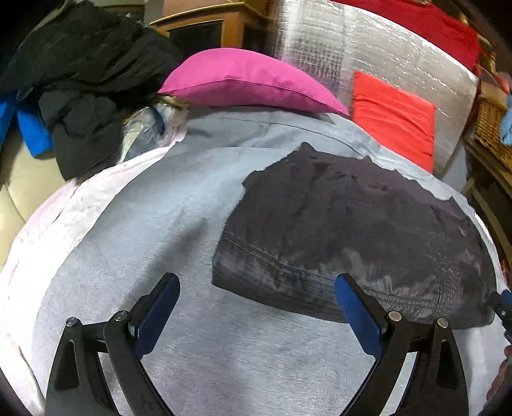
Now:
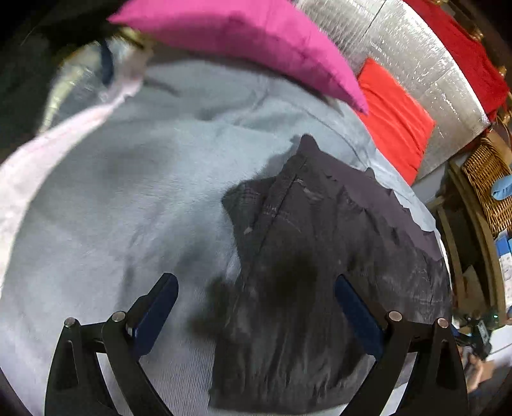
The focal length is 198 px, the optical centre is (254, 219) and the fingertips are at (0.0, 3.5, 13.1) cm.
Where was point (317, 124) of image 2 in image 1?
[312, 135]
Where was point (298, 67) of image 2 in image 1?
[281, 98]
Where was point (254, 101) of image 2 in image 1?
[263, 130]
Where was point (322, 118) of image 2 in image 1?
[315, 130]
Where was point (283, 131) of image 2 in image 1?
[286, 145]
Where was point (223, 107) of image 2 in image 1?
[243, 138]
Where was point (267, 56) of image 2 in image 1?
[259, 97]
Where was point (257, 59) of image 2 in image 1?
[254, 102]
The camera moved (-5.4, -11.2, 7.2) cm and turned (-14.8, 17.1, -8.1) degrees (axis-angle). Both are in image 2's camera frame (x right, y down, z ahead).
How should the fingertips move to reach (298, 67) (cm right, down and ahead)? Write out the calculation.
In image 1: (281, 98)
Lens distortion: large, but it has little effect on this depth
Corrected for the turn = (281, 98) rotated by (14.8, -17.1, 8.1) degrees = (245, 17)
Shift in x = 245 - 298 = -53 px
Pixels from centre = 245 - 254 = -9 px
Depth = (focal length * move right - pixels from centre * move ahead) / shift = (198 * (-5.4) - (-9) * 7.2) / (-53) = (-1069.2 - (-64.8)) / (-53) = -1004.4 / (-53) = 19.0 cm
Right of the camera ≈ 5.6 cm
Down from the camera ≈ -19.1 cm
Offset = (right, down, depth) - fingertips = (5.6, -19.1, 19.0) - (0.0, 3.5, 13.1) = (5.6, -22.6, 5.9) cm
Is that point where the fingertips would close? no
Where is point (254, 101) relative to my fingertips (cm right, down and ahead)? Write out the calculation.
In image 1: (263, 130)
Lens distortion: too large to triangulate
Depth by eye ≈ 23.9 cm
Right of the camera ≈ 0.1 cm
Down from the camera ≈ -16.3 cm
Offset = (right, down, depth) - fingertips = (0.1, -16.3, 23.9) - (0.0, 3.5, 13.1) = (0.1, -19.8, 10.8) cm
Is that point where the fingertips would close? no
